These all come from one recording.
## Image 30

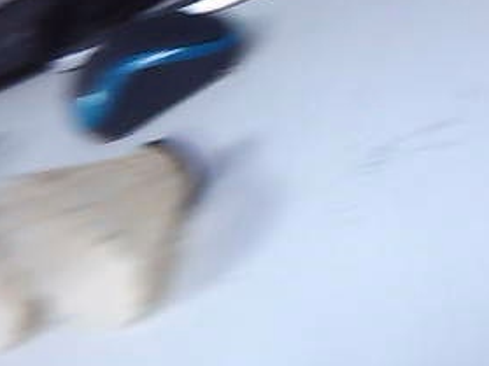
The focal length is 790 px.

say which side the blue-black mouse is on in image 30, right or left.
Left
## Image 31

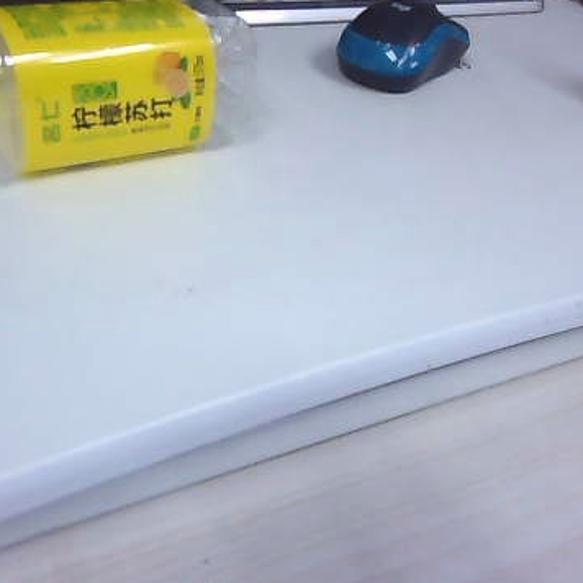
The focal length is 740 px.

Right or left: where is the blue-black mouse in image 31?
Right
